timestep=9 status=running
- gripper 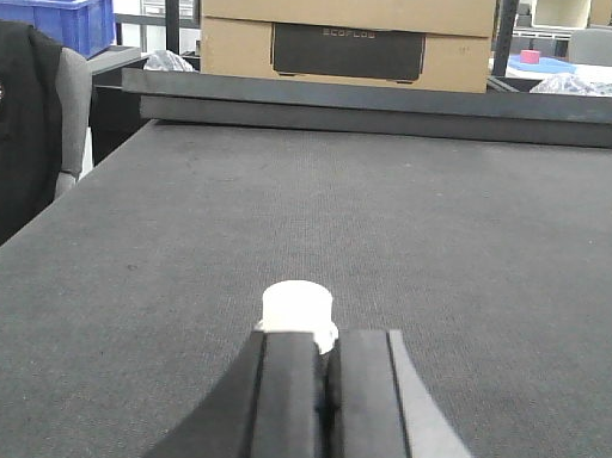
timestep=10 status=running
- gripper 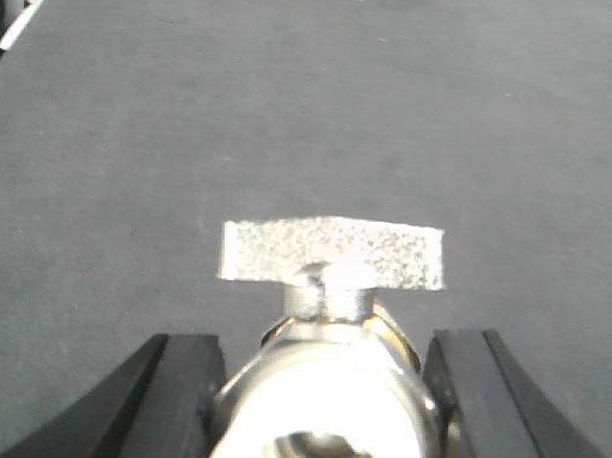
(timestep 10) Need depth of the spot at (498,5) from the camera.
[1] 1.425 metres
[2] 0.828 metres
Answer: [2] 0.828 metres
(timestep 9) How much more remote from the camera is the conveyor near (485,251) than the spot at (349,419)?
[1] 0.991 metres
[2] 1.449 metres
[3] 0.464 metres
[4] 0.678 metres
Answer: [3] 0.464 metres
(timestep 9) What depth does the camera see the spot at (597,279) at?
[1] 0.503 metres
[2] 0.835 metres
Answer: [1] 0.503 metres
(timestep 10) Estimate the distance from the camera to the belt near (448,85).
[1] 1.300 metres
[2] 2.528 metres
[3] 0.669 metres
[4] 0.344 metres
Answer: [3] 0.669 metres
